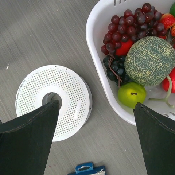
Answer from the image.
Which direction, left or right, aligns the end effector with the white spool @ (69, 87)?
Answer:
The white spool @ (69, 87) is positioned to the gripper's left.
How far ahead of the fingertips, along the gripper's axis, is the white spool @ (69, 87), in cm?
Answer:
For the fingertips to be even with the white spool @ (69, 87), the arm must advance 15.4 cm.
